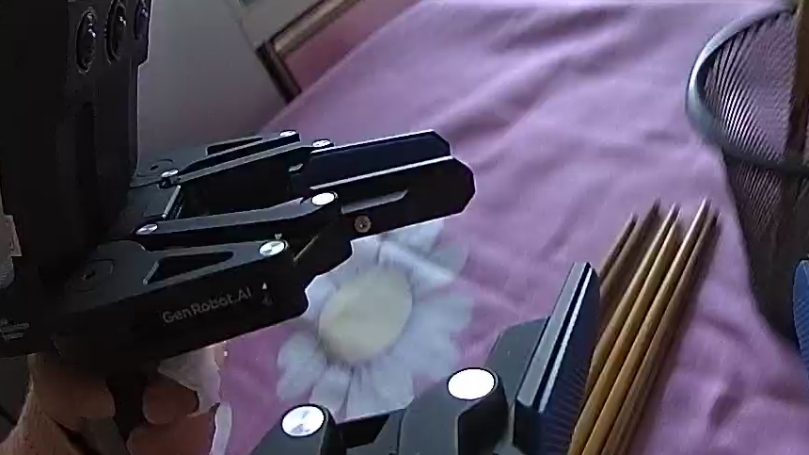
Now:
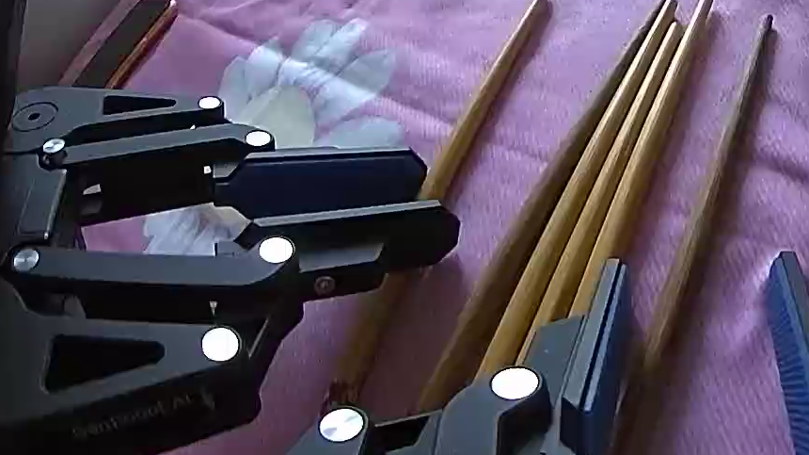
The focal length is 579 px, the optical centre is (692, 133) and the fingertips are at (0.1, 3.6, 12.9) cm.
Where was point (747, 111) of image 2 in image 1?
[691, 284]
